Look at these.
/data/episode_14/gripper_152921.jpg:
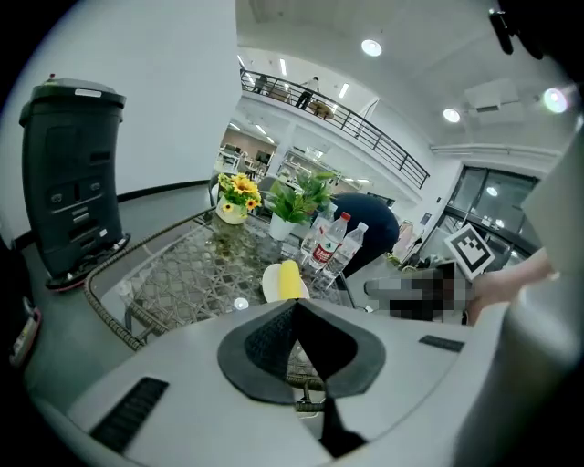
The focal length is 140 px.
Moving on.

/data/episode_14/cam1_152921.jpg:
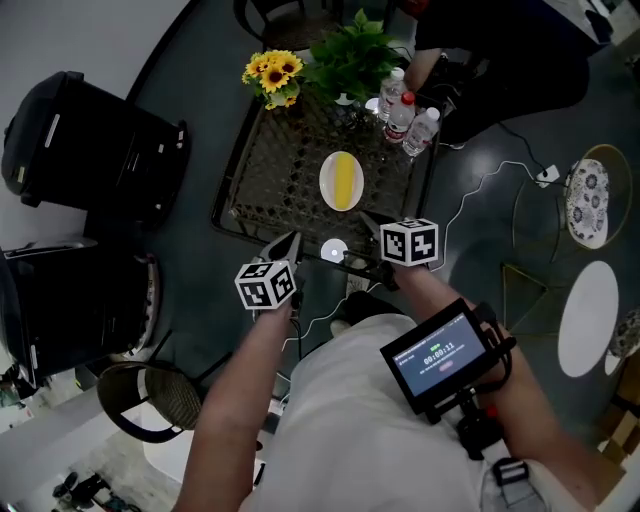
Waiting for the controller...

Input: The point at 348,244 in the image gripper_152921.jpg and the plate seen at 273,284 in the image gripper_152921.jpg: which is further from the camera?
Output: The point at 348,244 in the image gripper_152921.jpg is farther.
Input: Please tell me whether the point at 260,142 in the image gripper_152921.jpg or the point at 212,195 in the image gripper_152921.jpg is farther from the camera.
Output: The point at 260,142 in the image gripper_152921.jpg is the more distant one.
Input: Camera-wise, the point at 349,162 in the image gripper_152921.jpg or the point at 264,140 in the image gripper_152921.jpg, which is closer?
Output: The point at 349,162 in the image gripper_152921.jpg is in front.
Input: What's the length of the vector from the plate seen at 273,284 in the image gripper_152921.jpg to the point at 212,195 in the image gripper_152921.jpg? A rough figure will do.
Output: Roughly 1.0 metres.
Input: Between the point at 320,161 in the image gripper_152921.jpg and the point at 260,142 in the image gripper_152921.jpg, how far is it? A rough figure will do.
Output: Around 2.6 metres.
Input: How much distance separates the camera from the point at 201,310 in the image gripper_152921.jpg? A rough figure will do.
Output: Approximately 0.2 metres.
